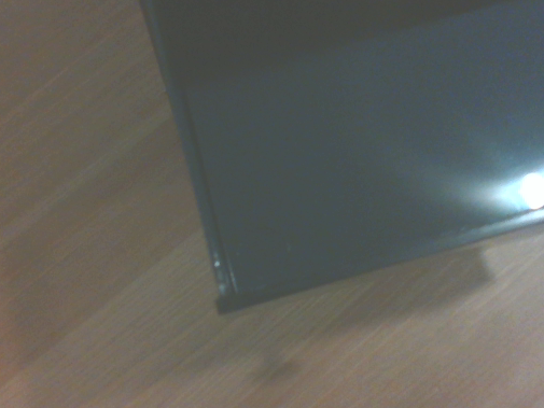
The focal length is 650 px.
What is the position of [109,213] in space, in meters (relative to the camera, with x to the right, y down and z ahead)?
(-0.069, 0.004, 0.273)

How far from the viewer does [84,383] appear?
0.259 meters

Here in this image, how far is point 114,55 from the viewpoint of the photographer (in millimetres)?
286

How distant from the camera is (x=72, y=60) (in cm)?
28.5

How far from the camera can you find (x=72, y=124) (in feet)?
0.917

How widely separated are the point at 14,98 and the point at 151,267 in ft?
0.314

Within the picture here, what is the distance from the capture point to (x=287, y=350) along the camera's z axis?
0.264 m

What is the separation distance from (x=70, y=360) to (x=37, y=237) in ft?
0.174

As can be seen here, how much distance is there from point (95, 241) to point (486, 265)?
16.2 cm

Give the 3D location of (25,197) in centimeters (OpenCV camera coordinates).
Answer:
(-10.4, -0.3, 27.3)

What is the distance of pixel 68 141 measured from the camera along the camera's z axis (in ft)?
0.912

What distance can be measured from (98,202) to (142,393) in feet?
0.266

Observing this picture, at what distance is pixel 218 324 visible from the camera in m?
0.265

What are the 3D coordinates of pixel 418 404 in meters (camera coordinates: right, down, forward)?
(0.058, 0.080, 0.262)

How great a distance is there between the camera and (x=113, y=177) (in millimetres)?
276

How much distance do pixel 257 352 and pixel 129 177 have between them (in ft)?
0.300

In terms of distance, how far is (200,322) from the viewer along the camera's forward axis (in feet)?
0.870

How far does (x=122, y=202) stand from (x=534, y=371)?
18.1 centimetres
